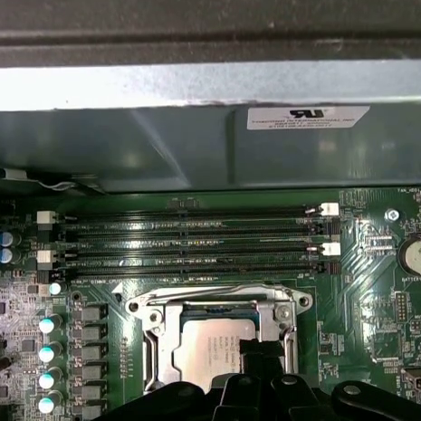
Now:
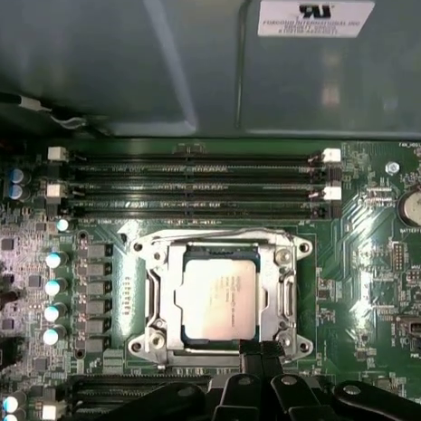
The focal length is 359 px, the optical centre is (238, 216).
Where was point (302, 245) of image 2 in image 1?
[302, 299]
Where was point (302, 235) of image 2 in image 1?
[302, 289]
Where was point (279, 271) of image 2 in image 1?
[279, 327]
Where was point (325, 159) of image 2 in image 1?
[323, 213]
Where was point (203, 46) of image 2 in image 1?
[190, 137]
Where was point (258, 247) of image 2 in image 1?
[257, 304]
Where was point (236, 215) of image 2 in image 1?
[233, 270]
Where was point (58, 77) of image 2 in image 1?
[42, 156]
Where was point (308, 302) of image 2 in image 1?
[310, 358]
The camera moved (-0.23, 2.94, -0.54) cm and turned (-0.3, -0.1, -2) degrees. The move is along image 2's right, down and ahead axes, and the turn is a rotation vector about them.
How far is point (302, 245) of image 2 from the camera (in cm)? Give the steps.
Match in image 1: (302, 299)
Lens distortion: small
With the camera's turn undone = (302, 299) rotated by (0.3, 0.1, 2) degrees = (300, 299)
Disparity in y = 299 - 245 = 54 px
Pixels from centre = 299 - 216 = 83 px
Depth = (focal length * move down - pixels from centre * move ahead) / disparity = (359 * 2.94 - 83 * (-0.54)) / 54 = (1055.46 - (-44.82)) / 54 = 1100.28 / 54 = 20.4 cm
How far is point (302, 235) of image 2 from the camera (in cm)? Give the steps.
Match in image 1: (302, 289)
Lens distortion: small
With the camera's turn undone = (302, 289) rotated by (0.3, 0.1, 2) degrees = (300, 289)
Disparity in y = 289 - 235 = 54 px
Pixels from centre = 289 - 216 = 73 px
Depth = (focal length * move down - pixels from centre * move ahead) / disparity = (359 * 2.94 - 73 * (-0.54)) / 54 = (1055.46 - (-39.42)) / 54 = 1094.88 / 54 = 20.3 cm
